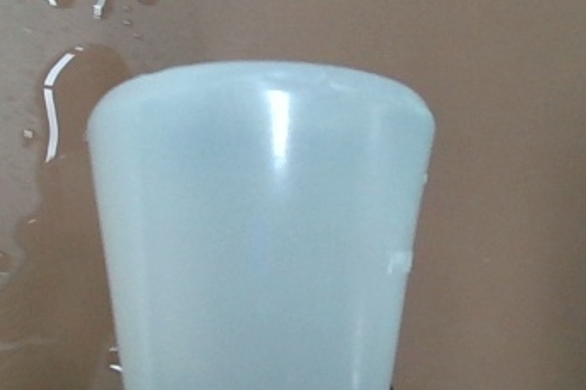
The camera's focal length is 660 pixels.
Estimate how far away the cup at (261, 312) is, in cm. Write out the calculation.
True size ≈ 4.8 cm
Edge pixels: (114, 312), (401, 312)
Size in the image = 401 - 114 = 287 px
Depth = focal length * true size / size in the image = 660 * 4.8 / 287 = 11.0 cm
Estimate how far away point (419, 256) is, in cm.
40.6
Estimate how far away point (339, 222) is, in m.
0.104
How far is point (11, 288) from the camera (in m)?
0.318
